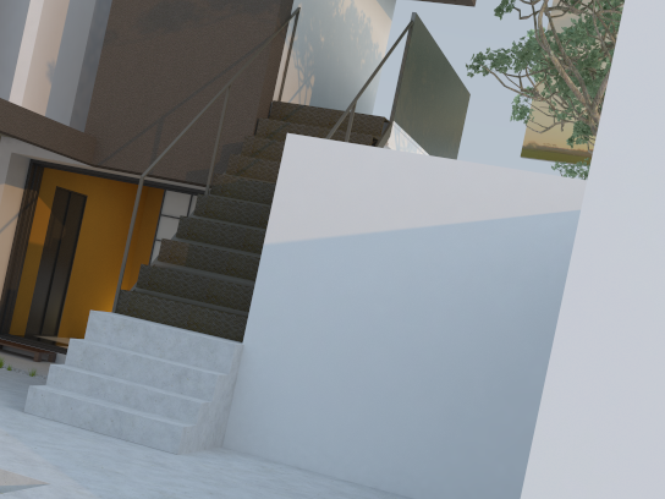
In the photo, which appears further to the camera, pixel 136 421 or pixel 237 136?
pixel 237 136

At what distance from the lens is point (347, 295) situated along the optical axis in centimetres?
734

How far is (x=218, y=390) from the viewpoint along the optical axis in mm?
7213

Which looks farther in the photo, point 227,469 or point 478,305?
point 478,305

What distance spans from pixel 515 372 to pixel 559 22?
16.0 metres

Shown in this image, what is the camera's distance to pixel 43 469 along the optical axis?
546cm

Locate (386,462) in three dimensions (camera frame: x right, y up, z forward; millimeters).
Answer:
(360, -1416, 7145)

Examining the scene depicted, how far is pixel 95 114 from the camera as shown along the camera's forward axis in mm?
10465

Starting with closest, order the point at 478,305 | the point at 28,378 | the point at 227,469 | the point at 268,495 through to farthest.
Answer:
1. the point at 268,495
2. the point at 227,469
3. the point at 478,305
4. the point at 28,378

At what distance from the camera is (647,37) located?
300 cm

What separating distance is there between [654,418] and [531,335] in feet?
13.5

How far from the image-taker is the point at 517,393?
22.8 ft

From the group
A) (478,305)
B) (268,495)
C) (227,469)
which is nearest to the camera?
(268,495)

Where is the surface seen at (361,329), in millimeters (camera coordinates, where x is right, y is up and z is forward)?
(193, -542, 7293)

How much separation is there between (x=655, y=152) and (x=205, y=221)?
238 inches

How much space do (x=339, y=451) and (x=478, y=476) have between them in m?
0.94

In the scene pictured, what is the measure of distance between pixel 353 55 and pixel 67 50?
3197 millimetres

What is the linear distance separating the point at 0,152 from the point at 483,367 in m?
6.26

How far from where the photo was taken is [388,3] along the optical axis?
522 inches

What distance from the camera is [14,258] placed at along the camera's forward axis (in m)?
11.4

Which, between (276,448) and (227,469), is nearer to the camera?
(227,469)

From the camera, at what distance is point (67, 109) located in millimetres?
11927

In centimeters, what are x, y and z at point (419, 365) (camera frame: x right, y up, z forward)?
(58, -77, 716)
